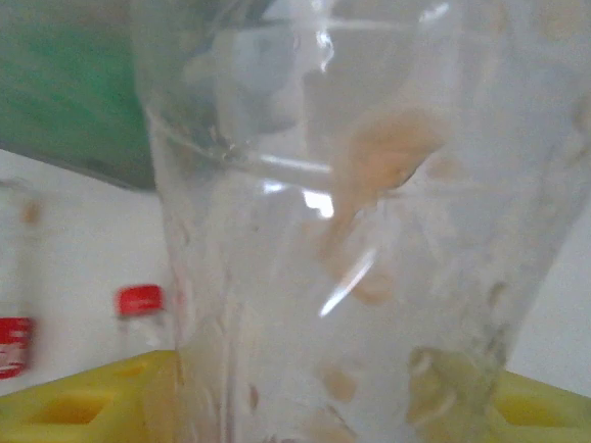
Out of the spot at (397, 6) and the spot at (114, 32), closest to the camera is the spot at (114, 32).
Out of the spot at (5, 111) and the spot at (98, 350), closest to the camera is the spot at (5, 111).
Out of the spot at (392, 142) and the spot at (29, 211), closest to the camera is the spot at (392, 142).
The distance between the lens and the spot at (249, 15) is 21.5 centimeters.
